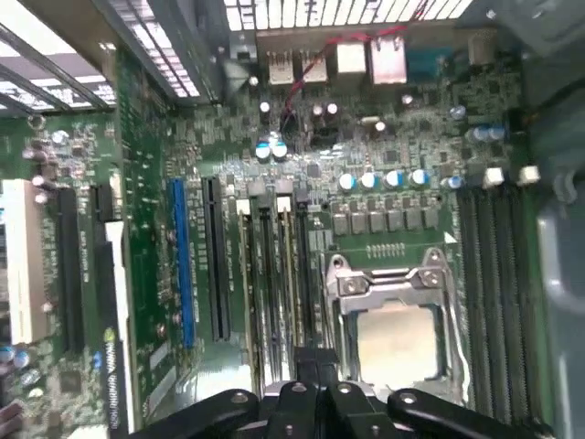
### Who is nearer to the camera, the spot at pixel (381,416) or the spot at pixel (384,29)?
The spot at pixel (381,416)

### How far is the spot at pixel (384,29) away from the spot at pixel (55,267)?
215 millimeters

### So how far away from us is the spot at pixel (424,76) in this picture?
211 millimeters

### Guess how far the spot at pixel (374,96) is from the lens.
200 millimeters

### Looking at this photo, what's the depth of the spot at pixel (57,312)?
199 millimeters

### Find the depth of the spot at pixel (547,367).
206 millimeters

